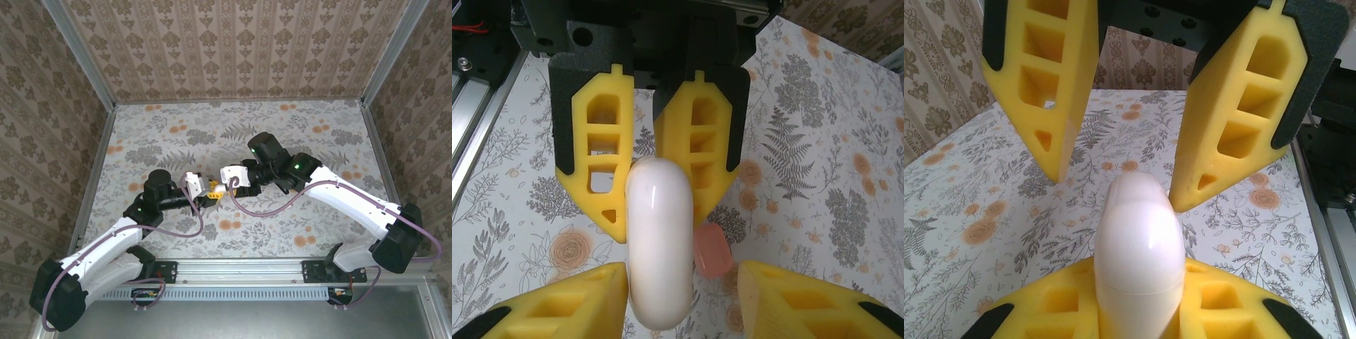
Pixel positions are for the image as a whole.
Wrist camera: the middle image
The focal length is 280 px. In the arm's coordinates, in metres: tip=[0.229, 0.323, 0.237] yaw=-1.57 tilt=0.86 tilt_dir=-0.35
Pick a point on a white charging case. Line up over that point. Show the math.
White charging case: at (659, 247)
Going straight down, the gripper lands at: (683, 274)
Gap right in the picture ≈ -0.012 m
Gap up in the picture ≈ 0.008 m
Picture right, in the arm's axes = (cos(yaw), sin(yaw)) = (cos(-1.57), sin(-1.57)) = (0.001, -1.000)
Picture up, in the arm's axes = (-sin(yaw), cos(yaw)) = (1.000, 0.001)
Move = gap right × picture right + gap up × picture up = -0.012 × (0.001, -1.000) + 0.008 × (1.000, 0.001) = (0.008, 0.012) m
Goal = tip + move = (0.229, 0.323) + (0.008, 0.012) = (0.237, 0.335) m
Length of the move = √(0.008² + 0.012²) = 0.014 m
Lined up before the move (within 0.02 m)? 0.014 < 0.02, so yes
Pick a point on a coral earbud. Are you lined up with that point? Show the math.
Coral earbud: at (709, 254)
Going straight down, the gripper lands at: (683, 274)
Gap right in the picture ≈ 0.112 m
Gap up in the picture ≈ 0.019 m
Picture right, in the arm's axes = (cos(yaw), sin(yaw)) = (cos(-1.57), sin(-1.57)) = (0.001, -1.000)
Picture up, in the arm's axes = (-sin(yaw), cos(yaw)) = (1.000, 0.001)
Move = gap right × picture right + gap up × picture up = 0.112 × (0.001, -1.000) + 0.019 × (1.000, 0.001) = (0.019, -0.112) m
Goal = tip + move = (0.229, 0.323) + (0.019, -0.112) = (0.248, 0.211) m
Length of the move = √(0.019² + (-0.112)²) = 0.114 m
Lined up (within 0.02 m)? 0.114 ≥ 0.02, so no
